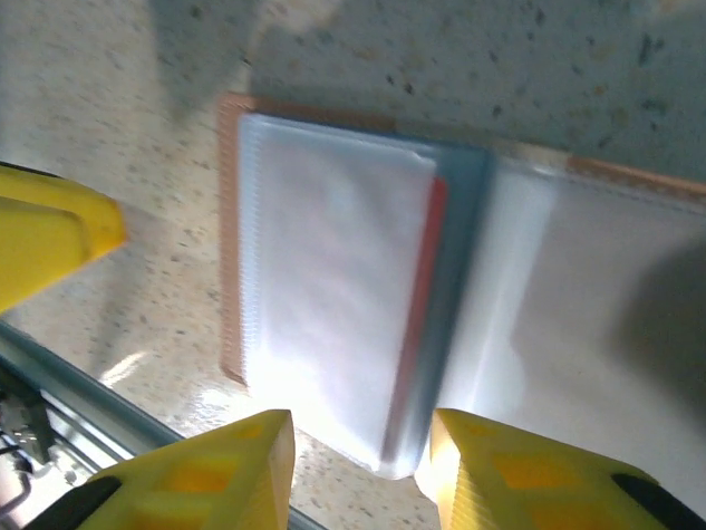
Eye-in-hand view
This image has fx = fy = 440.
closest to cam between the point at (645,131) and the card holder at (320,265)?
(A) the card holder at (320,265) (B) the point at (645,131)

B

Okay, how far behind the point at (364,203) does the point at (0,333) sit?
(A) 12.7 cm (B) 24.0 cm

B

The card holder at (320,265) and the red credit card at (424,298): distance?
(A) 0.4 cm (B) 3.0 cm (C) 1.5 cm (D) 0.8 cm

B

